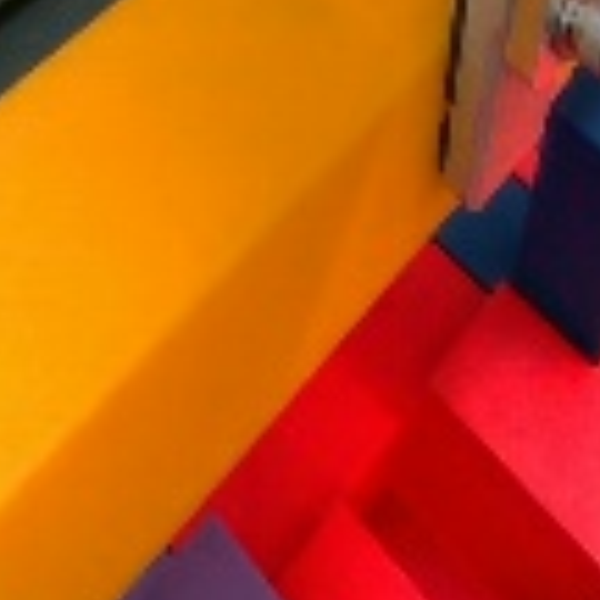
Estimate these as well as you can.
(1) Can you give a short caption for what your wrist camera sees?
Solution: Close-up of brightly coloured blocks
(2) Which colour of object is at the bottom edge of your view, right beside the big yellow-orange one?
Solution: A purple one
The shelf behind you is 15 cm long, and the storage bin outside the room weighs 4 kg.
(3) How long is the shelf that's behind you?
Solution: The shelf behind me is 15 cm long.
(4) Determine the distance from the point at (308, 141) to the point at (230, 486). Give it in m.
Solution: 0.133 m.
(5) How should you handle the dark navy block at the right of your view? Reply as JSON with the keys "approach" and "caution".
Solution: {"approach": "grip it gently by two opposite sides", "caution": "avoid knocking the red block next to it"}
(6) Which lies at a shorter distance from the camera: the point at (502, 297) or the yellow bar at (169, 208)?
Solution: The yellow bar at (169, 208).
